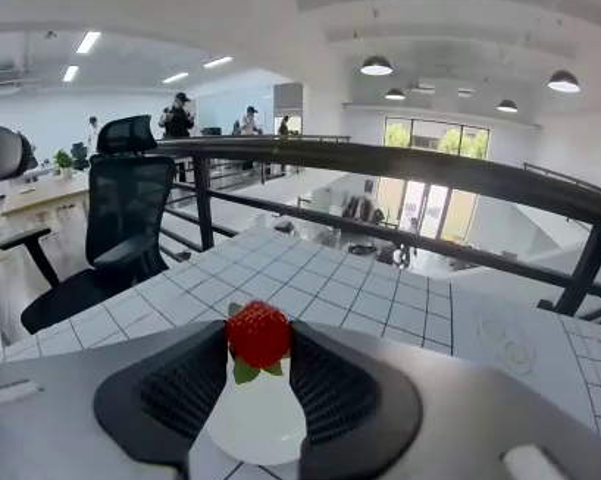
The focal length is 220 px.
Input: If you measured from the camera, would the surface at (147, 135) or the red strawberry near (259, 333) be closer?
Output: red strawberry near (259, 333)
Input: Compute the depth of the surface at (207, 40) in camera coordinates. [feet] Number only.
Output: 6.2
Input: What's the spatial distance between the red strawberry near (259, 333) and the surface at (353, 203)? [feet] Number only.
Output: 24.5
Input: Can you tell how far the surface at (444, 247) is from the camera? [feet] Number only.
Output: 1.9
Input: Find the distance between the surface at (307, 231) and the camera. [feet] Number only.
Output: 20.5
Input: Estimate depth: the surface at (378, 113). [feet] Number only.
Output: 18.5
